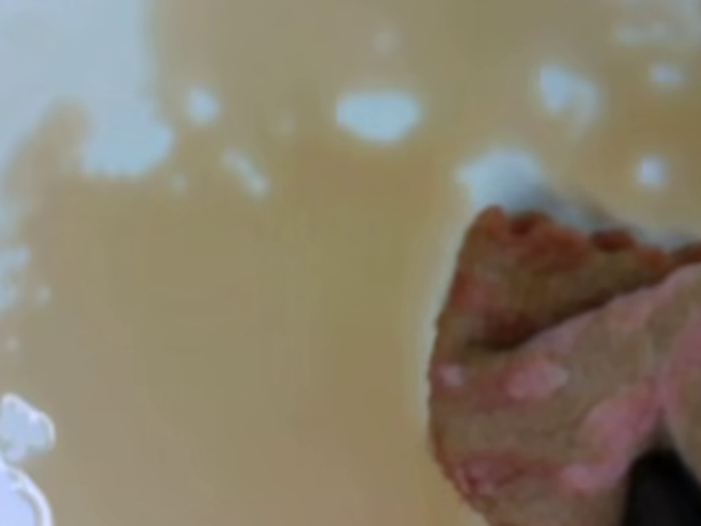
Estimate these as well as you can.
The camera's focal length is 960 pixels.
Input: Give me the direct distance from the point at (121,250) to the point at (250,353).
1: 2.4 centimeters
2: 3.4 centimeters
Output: 1
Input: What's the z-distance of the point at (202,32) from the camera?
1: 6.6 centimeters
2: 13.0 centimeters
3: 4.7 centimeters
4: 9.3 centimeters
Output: 2
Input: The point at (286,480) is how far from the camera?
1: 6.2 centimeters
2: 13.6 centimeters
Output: 2
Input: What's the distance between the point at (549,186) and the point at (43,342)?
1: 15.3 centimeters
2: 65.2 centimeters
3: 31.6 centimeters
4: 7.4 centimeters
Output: 4
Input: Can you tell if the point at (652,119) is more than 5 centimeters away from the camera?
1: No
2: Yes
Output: 2
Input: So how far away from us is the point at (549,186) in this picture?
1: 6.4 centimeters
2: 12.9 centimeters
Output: 2
